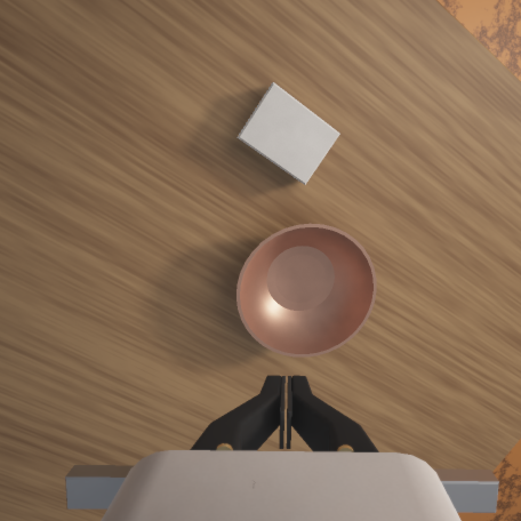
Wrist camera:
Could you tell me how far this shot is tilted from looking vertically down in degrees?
18
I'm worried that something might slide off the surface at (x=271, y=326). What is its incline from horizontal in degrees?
55
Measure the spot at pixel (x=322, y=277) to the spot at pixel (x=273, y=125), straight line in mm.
149
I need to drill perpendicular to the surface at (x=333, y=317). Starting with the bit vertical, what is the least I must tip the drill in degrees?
50
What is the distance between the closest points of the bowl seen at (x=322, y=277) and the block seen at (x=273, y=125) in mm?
33
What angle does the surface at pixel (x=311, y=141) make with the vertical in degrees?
90
